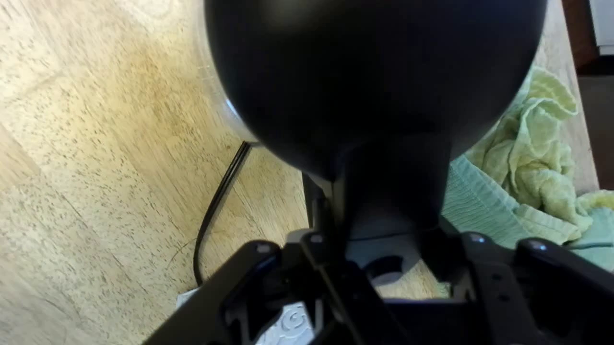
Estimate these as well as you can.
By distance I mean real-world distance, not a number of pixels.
What is the distance between pixel (561, 113) and pixel (557, 139), measured point to point?

Looks like 4.0 cm.

What is the distance between pixel (231, 321) and pixel (103, 197), measured point to point?

Looks like 27.1 cm.

What is the distance between pixel (102, 143) and pixel (448, 234), measured point to point?

Looks like 28.1 cm.

Which one is more distant from the lens: pixel (561, 113) or pixel (231, 321)?

Pixel (561, 113) is deeper.

Given 20 cm, is pixel (557, 139) nearer the camera than that? Write 1 for yes and 0 for no.

0

